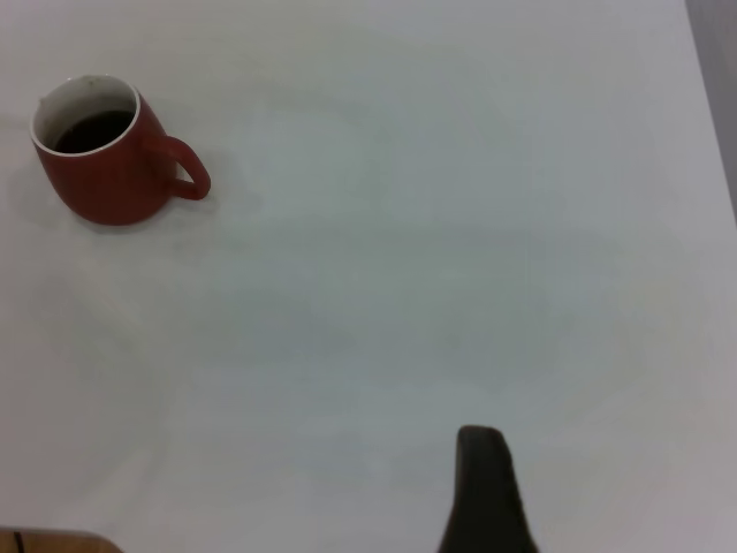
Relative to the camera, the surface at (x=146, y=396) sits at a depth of 49.8 centimetres.
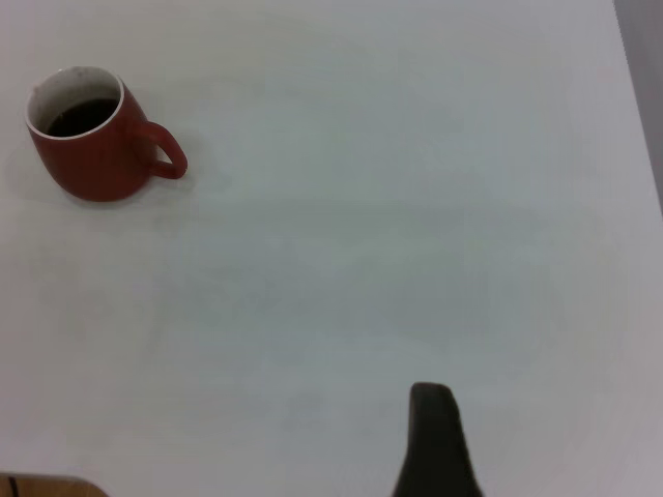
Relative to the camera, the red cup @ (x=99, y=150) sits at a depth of 51.2 centimetres.
